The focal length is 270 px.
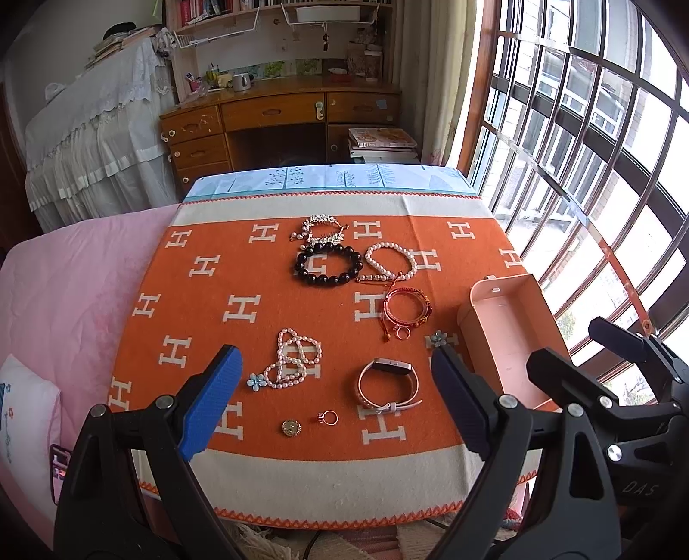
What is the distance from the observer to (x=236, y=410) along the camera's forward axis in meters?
0.26

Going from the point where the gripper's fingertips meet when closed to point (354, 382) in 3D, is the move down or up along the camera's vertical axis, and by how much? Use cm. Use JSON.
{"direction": "down", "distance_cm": 9.2}

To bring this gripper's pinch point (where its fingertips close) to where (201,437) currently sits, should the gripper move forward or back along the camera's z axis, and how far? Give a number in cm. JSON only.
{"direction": "back", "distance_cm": 6.1}

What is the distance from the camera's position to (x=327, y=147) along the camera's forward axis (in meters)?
1.21

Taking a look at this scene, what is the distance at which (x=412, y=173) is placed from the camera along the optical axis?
57.8 cm

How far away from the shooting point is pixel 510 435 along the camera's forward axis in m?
0.05

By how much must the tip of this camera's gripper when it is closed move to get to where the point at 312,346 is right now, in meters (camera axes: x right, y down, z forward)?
(-0.030, 0.057, 0.179)

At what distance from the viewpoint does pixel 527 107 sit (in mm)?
545

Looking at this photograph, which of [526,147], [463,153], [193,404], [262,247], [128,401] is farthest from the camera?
[463,153]

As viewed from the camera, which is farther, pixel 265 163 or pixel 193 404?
pixel 265 163

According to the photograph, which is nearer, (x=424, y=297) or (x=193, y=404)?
(x=193, y=404)

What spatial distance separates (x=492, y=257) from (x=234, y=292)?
1.386ft

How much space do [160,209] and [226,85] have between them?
100.3 centimetres

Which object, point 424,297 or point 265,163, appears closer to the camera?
point 424,297

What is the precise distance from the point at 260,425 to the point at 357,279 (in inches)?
9.10

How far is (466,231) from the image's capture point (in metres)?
0.44

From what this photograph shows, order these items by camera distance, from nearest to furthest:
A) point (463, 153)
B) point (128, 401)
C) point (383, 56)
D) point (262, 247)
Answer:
point (128, 401), point (262, 247), point (463, 153), point (383, 56)

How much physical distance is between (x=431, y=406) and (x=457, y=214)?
0.37m

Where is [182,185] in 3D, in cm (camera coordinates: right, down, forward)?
(-89.2, -49.2, 128.0)

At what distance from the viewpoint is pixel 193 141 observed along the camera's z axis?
1.09 metres

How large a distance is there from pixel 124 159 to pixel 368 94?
1303 millimetres

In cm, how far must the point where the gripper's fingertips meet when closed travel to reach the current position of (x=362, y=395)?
16.2

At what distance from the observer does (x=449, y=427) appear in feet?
0.78

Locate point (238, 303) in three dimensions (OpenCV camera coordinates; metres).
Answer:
(-0.138, 0.046, 0.348)

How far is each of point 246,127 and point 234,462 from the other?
1.30 metres

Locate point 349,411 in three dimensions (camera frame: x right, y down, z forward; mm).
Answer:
(13, 153, 259)

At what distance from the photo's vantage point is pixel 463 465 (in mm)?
206
